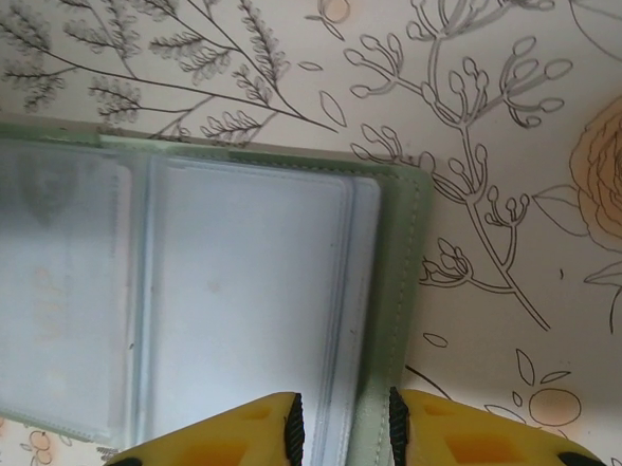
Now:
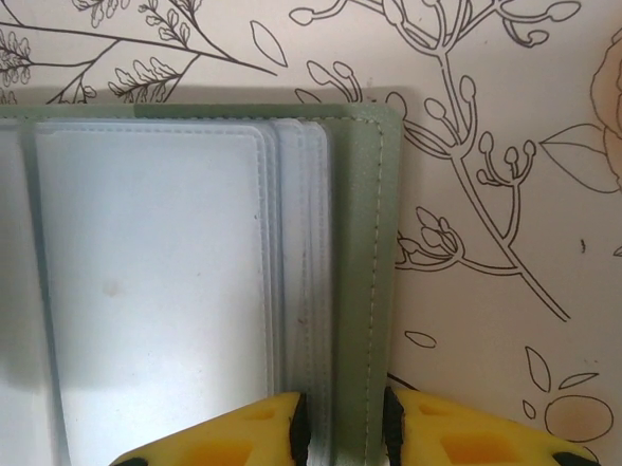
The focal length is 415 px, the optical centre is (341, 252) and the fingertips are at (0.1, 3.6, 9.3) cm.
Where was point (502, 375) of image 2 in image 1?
[498, 371]
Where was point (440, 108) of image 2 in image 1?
[460, 166]
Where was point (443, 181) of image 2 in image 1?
[459, 219]
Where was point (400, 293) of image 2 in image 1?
[421, 303]
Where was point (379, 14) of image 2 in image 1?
[418, 95]
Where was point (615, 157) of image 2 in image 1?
[585, 210]
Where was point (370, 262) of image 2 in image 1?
[400, 284]
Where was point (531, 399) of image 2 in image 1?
[519, 391]
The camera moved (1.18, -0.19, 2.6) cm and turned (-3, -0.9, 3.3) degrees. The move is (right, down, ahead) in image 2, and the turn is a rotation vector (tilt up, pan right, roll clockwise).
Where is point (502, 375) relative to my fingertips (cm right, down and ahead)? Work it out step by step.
In image 1: (498, 371)
Lens distortion: small
Without the rotation = (498, 371) rotated by (3, 0.9, -3.3) degrees = (509, 339)
Parallax in y = 339 - 375 = -36 px
Pixels from centre = 339 - 252 = 87 px
Depth = (focal length · move down - pixels from centre · move ahead) / parallax = (415 · (-0.19) - 87 · 2.6) / (-36) = (-78.85 - 226.2) / (-36) = -305.05 / (-36) = 8.5 cm
Right of the camera = (x - centre x) · depth / focal length = (502 - 341) · 8.5 / 415 = 3.3 cm
Down from the camera = (y - centre y) · depth / focal length = (375 - 252) · 8.5 / 415 = 2.5 cm
From the fingertips = (right, down, depth) - fingertips = (3.3, 2.5, 8.5) - (0.1, 3.6, 9.3) = (3.2, -1.1, -0.8) cm
Between the fingers? maybe
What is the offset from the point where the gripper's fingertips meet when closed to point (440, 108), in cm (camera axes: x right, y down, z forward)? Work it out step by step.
In image 1: (460, 166)
Lens distortion: small
Without the rotation = (460, 166) rotated by (3, 0.9, -3.3) degrees = (463, 136)
Parallax in y = 136 - 108 = 28 px
Pixels from centre = 136 - 252 = -116 px
Depth = (focal length · move down - pixels from centre · move ahead) / parallax = (415 · (-0.19) - (-116) · 2.6) / 28 = (-78.85 - (-301.6)) / 28 = 222.75 / 28 = 8.0 cm
Right of the camera = (x - centre x) · depth / focal length = (440 - 341) · 8.0 / 415 = 1.9 cm
Down from the camera = (y - centre y) · depth / focal length = (108 - 252) · 8.0 / 415 = -2.8 cm
From the fingertips = (right, down, depth) - fingertips = (1.9, -2.8, 8.0) - (0.1, 3.6, 9.3) = (1.8, -6.4, -1.3) cm
Between the fingers? no
